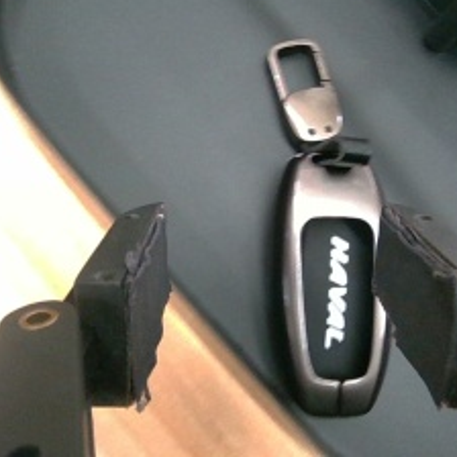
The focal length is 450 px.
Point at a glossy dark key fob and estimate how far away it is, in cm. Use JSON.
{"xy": [337, 329], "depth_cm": 14.7}
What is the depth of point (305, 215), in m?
0.149
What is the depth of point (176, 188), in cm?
16.5
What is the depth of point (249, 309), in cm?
16.0
